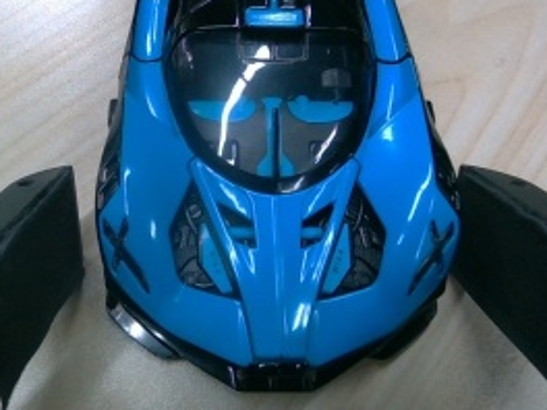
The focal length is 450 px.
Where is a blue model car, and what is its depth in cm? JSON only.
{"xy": [278, 228], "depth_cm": 7.8}
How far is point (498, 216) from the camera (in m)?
0.075
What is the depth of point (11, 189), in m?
0.078
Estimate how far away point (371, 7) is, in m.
0.093
